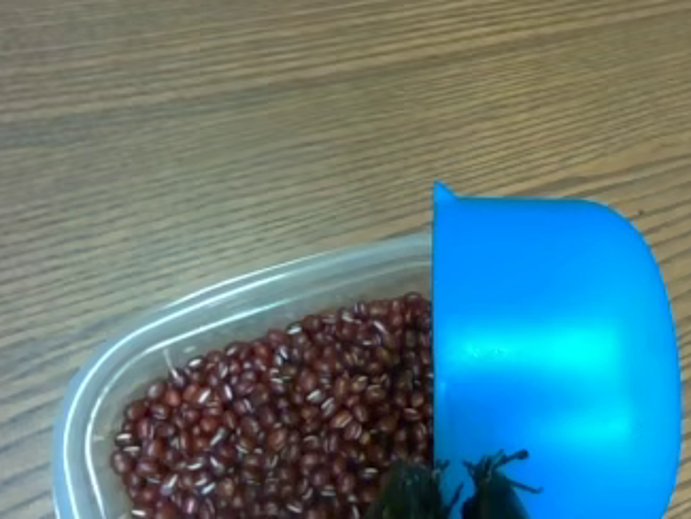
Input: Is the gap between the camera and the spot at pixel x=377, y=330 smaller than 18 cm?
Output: no
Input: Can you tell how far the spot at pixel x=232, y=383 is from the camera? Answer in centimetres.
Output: 24.1 cm or so.
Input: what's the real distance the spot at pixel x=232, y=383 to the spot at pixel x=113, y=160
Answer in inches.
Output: That's roughly 5.0 in.
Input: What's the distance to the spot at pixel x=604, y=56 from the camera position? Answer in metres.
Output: Estimated at 0.370 m.
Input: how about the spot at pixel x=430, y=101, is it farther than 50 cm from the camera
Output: no
